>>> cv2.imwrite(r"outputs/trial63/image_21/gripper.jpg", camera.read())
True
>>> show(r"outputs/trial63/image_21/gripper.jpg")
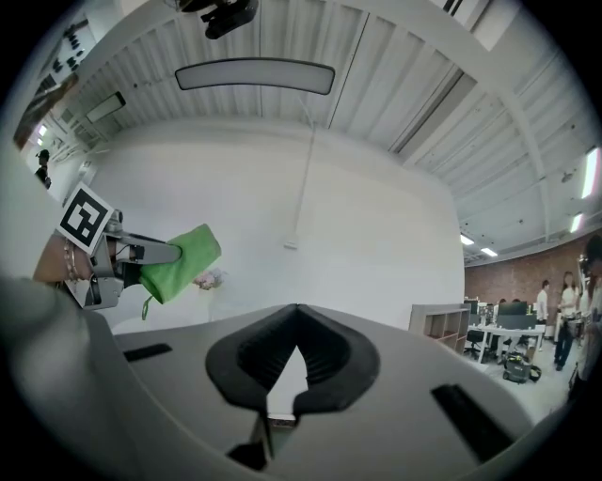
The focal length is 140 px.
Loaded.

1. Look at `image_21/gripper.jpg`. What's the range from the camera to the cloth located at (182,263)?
20.1 cm.
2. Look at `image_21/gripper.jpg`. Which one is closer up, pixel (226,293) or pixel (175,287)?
Pixel (175,287).
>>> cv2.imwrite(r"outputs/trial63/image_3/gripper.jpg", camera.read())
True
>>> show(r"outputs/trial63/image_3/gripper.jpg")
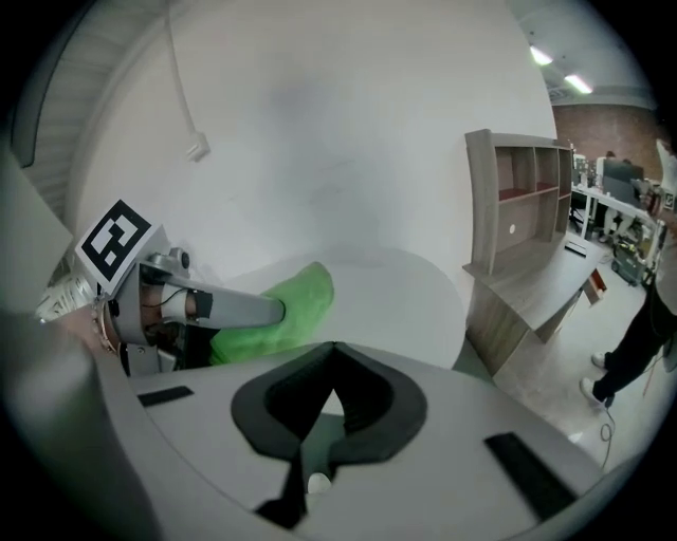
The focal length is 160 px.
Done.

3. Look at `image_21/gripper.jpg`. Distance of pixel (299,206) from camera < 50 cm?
No.
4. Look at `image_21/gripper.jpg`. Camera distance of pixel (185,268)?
20.7 cm.
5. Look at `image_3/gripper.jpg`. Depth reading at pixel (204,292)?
10.2 cm.
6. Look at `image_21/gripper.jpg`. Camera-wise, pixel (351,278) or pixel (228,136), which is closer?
Pixel (351,278).
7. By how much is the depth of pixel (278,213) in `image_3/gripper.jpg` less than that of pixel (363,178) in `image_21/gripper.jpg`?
54.8 cm.
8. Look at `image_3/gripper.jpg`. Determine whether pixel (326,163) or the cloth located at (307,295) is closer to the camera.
The cloth located at (307,295).
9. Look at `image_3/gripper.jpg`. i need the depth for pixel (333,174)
51.6 cm.
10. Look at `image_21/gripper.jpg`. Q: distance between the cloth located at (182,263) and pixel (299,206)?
83.4 cm.
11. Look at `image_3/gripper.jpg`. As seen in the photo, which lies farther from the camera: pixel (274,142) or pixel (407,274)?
Pixel (274,142).
